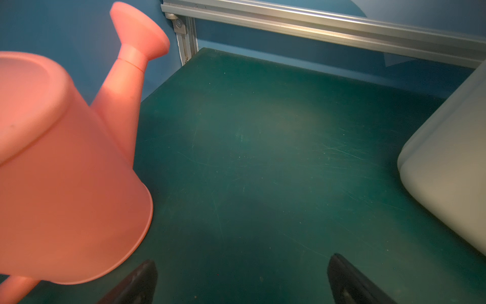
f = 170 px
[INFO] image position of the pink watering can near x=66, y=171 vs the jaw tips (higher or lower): higher
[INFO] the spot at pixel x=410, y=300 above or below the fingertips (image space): below
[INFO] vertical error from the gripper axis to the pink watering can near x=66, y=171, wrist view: up 5.1 centimetres
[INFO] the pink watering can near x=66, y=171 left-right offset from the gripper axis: left 7.9 centimetres
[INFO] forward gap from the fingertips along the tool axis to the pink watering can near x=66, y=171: 0.9 centimetres
